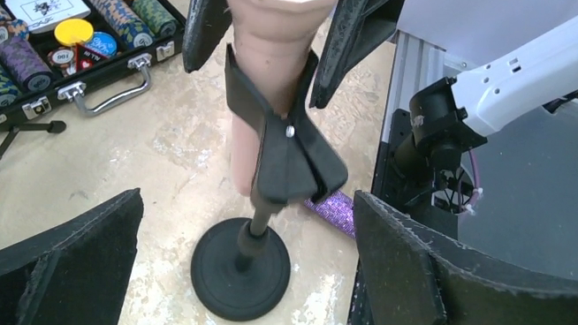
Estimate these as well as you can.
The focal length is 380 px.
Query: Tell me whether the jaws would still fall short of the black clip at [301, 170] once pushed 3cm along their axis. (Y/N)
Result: N
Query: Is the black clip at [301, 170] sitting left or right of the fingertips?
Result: right
